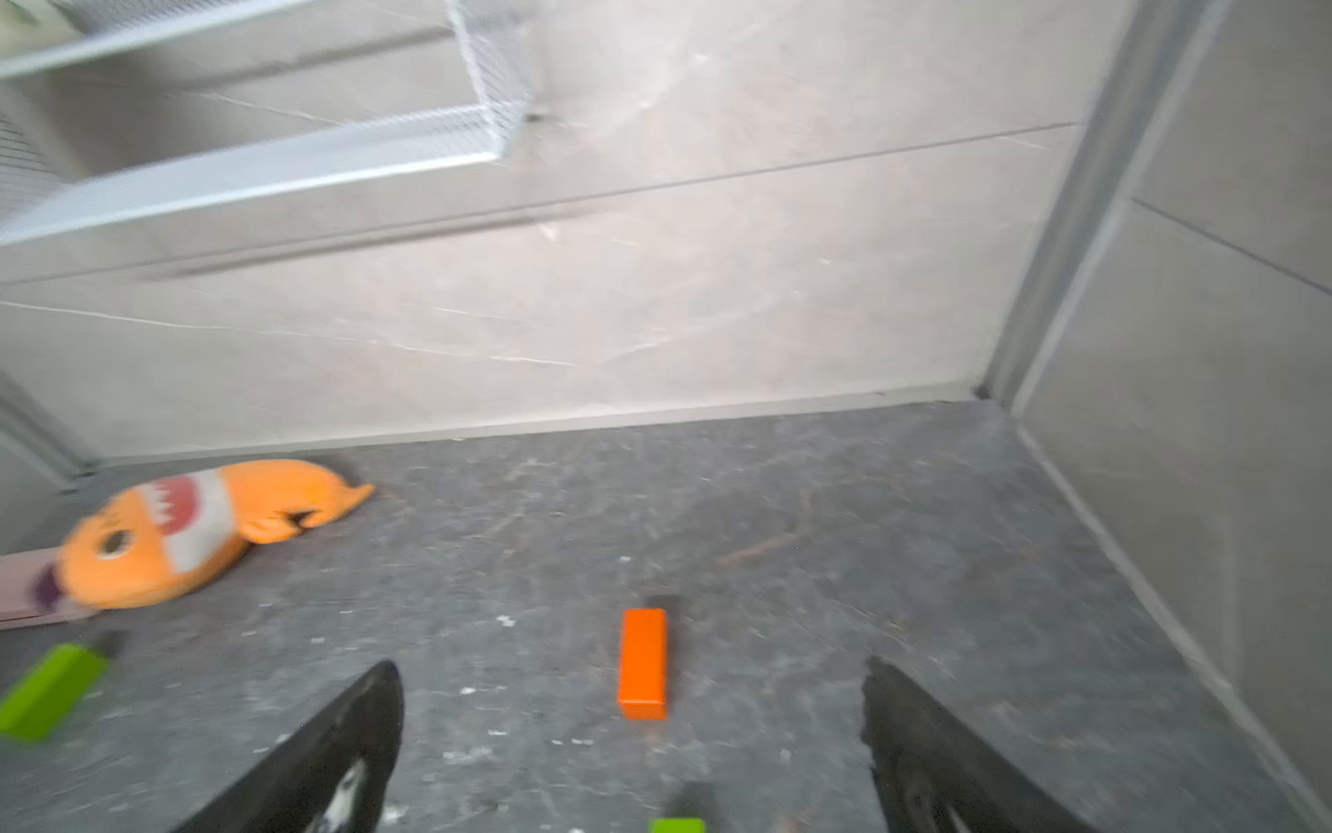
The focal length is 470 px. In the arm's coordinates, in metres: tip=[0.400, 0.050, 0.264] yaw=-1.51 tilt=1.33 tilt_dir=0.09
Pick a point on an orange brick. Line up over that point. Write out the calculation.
Orange brick: at (644, 691)
Spot straight below the gripper: below the picture
Error right in the picture ≈ -0.028 m
Error up in the picture ≈ 0.082 m
Picture right, in the arm's axes = (cos(yaw), sin(yaw)) = (cos(-1.51), sin(-1.51)) = (0.061, -0.998)
Picture up, in the arm's axes = (-sin(yaw), cos(yaw)) = (0.998, 0.061)
Move = error right · picture right + error up · picture up = -0.028 · (0.061, -0.998) + 0.082 · (0.998, 0.061) = (0.080, 0.033) m
New position = tip + move = (0.400, 0.050) + (0.080, 0.033) = (0.480, 0.083) m
Length of the move = √(0.080² + 0.033²) = 0.087 m
Already lined up (within 0.02 m)? 0.087 ≥ 0.02, so no
